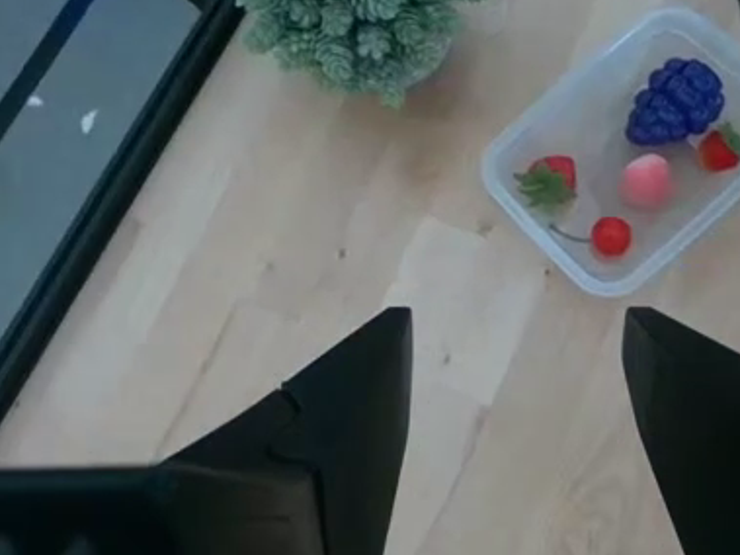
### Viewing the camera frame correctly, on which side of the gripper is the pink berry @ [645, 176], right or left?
Right.

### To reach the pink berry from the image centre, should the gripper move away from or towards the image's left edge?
Away from.

